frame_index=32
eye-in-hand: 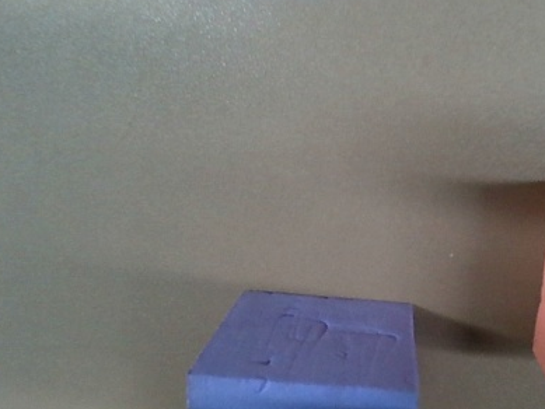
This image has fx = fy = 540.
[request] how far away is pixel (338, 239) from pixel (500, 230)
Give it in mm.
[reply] Just about 56 millimetres.
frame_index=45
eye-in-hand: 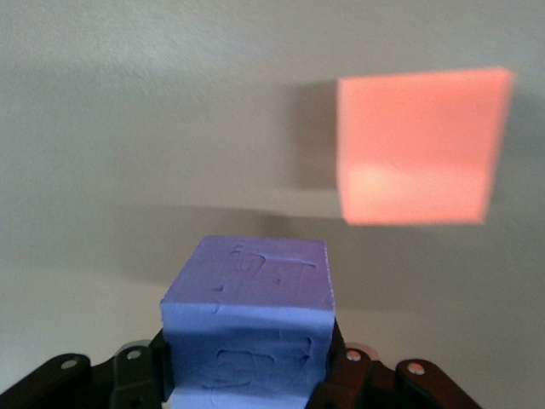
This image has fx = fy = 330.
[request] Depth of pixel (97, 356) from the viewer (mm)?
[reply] Its depth is about 281 millimetres.
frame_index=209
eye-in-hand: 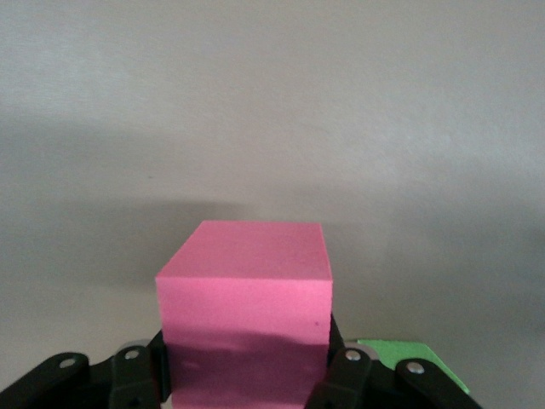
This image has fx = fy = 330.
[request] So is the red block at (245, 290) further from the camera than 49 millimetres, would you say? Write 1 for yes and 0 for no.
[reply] 1
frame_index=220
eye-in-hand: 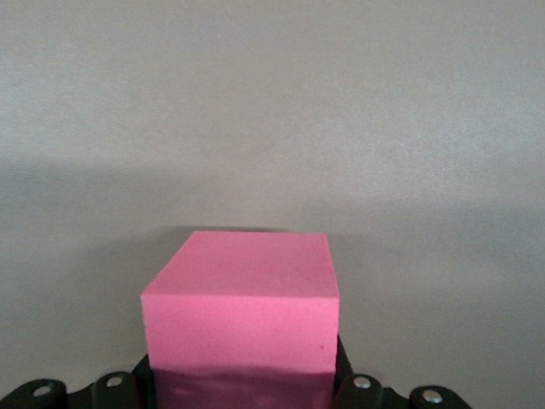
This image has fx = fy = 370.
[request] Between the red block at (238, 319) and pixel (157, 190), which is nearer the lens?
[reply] The red block at (238, 319) is the nearer one.
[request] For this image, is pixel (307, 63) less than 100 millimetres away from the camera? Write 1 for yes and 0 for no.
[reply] 0
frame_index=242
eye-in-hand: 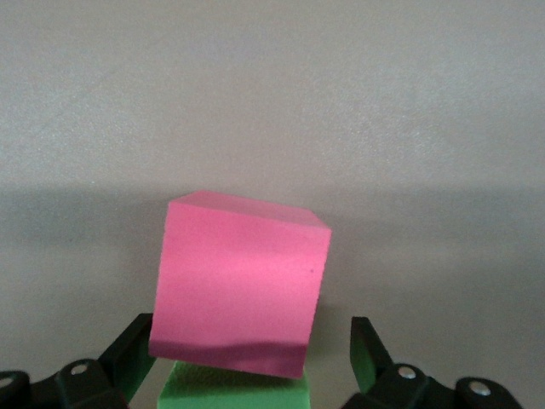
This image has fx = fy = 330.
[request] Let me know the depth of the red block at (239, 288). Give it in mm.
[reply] Estimated at 115 millimetres.
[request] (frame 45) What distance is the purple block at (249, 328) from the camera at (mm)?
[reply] 116 millimetres, roughly.
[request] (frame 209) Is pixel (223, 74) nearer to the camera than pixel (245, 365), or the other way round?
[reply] Pixel (245, 365), by the look of it.
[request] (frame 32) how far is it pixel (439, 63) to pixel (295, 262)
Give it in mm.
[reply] ~83 millimetres
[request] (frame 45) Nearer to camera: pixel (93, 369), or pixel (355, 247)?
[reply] Pixel (93, 369).
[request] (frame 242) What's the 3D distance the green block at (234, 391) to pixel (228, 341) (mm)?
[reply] Best guess: 25 millimetres.
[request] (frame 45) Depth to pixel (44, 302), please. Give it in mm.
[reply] Pixel (44, 302) sits about 265 millimetres away.
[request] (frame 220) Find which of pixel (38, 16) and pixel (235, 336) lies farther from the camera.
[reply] My answer is pixel (38, 16).
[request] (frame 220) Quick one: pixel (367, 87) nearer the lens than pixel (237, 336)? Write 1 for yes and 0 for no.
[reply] 0
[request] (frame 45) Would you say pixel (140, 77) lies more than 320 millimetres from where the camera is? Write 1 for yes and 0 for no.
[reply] 0
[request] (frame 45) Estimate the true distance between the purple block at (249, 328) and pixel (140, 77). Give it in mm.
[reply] ~158 millimetres
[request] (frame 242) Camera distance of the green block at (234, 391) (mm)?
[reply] Close to 127 millimetres.
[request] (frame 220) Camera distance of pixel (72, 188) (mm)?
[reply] Close to 189 millimetres.
